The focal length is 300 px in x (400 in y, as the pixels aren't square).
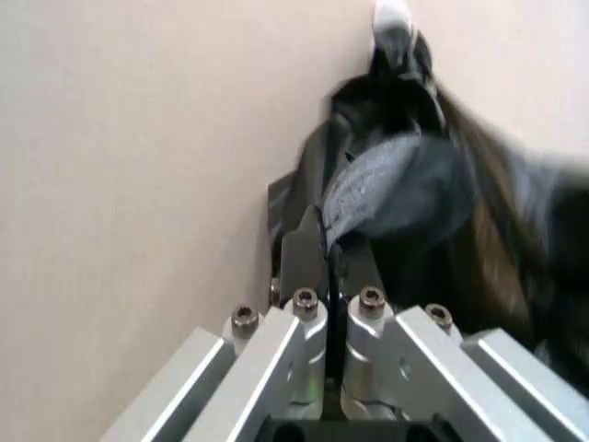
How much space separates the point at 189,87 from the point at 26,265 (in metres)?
0.149

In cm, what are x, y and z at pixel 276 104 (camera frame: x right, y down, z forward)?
(-1.5, -8.1, 27.3)

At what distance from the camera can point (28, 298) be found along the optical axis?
8.22 inches

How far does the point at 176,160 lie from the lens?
241 millimetres

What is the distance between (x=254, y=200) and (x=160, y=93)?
3.95 inches

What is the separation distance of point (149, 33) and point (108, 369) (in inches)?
7.82

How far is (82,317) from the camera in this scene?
0.225 m

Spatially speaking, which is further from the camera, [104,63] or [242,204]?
[242,204]

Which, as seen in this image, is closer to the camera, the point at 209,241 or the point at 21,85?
the point at 21,85

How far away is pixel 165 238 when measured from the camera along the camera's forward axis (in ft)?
0.801

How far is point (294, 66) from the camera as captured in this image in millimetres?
277

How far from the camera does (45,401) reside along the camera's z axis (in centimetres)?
22.0

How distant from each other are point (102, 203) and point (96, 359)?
9.2cm

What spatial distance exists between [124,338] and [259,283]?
118mm

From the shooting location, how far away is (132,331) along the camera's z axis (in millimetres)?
241

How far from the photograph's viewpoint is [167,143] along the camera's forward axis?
0.776 feet

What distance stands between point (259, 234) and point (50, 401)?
186 mm

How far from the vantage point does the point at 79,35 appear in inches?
8.02

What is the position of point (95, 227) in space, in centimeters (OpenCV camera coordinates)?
(-14.7, 0.3, 22.2)

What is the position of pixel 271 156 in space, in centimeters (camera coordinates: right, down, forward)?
(-2.0, -4.6, 27.7)

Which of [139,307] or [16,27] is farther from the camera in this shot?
[139,307]
